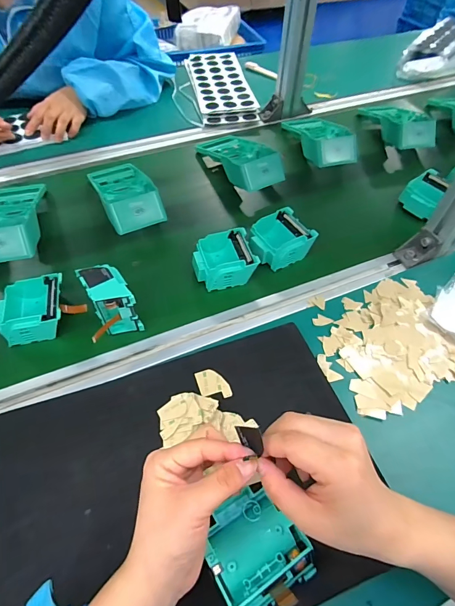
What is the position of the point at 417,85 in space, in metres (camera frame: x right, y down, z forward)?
(0.467, -0.535, 0.869)

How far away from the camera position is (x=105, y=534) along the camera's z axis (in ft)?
1.00

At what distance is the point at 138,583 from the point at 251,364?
22.7cm

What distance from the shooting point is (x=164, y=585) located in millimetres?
220

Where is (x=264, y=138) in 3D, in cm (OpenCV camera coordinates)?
(7.7, -34.0, 73.0)

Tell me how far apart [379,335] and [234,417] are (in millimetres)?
208

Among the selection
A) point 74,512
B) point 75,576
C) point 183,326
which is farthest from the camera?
point 183,326

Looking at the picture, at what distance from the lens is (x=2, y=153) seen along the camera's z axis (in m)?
0.65

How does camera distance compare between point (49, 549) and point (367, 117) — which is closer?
point (49, 549)

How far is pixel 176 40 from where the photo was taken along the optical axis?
5.138ft

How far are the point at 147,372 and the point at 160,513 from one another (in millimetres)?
178

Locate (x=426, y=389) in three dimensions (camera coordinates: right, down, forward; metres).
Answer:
(0.226, 0.098, 0.401)

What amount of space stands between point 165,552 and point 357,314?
34.6 cm

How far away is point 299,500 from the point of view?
23.3 centimetres

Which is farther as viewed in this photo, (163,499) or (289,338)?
(289,338)

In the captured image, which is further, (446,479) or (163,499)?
(446,479)

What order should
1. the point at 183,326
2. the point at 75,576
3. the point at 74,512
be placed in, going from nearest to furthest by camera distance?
the point at 75,576, the point at 74,512, the point at 183,326

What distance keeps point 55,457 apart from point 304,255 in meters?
0.39

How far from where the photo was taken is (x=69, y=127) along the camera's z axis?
0.69 metres

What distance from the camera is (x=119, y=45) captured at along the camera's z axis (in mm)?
745

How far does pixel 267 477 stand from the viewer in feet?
0.80

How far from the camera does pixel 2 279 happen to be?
1.642ft

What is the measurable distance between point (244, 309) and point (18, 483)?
0.30m
